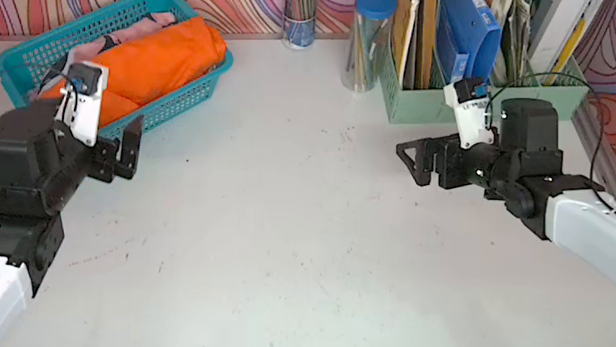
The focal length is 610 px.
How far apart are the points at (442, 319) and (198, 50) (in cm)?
56.3
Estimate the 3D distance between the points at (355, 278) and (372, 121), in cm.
30.0
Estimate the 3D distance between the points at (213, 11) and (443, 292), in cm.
66.4
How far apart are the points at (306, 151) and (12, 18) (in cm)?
64.8
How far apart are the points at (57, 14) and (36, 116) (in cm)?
65.8
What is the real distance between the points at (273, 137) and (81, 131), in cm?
45.1
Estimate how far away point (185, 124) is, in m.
1.092
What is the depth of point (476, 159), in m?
0.793
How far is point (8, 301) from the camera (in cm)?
53.0
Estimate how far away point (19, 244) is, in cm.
56.2
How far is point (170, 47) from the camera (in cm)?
100.8
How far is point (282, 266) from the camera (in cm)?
92.8
